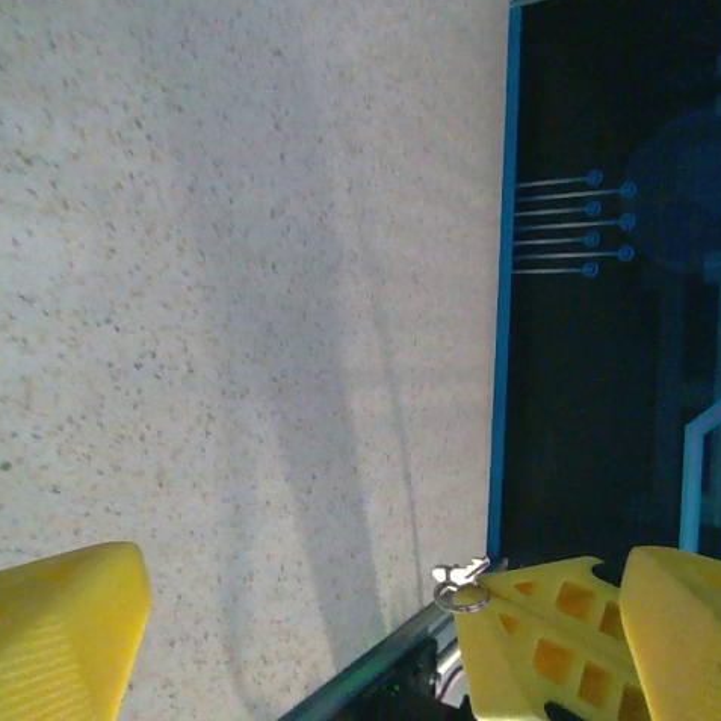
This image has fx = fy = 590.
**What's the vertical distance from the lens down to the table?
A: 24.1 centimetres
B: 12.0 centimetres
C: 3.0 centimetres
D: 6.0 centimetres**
A: 24.1 centimetres

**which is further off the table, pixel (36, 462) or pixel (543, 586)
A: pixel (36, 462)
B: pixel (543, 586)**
B: pixel (543, 586)

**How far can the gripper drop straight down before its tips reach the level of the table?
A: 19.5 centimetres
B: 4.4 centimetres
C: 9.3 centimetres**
A: 19.5 centimetres

